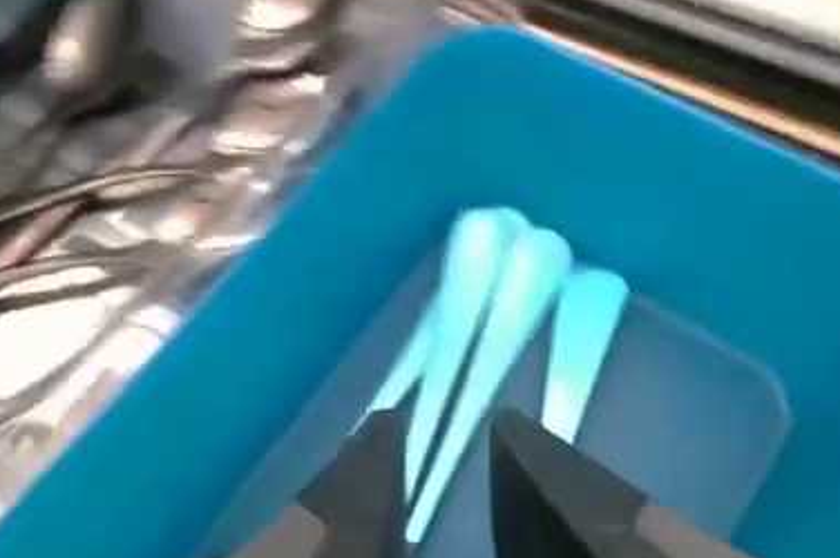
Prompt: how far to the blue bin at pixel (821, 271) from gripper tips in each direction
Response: right by 90 mm / up by 13 mm / forward by 62 mm

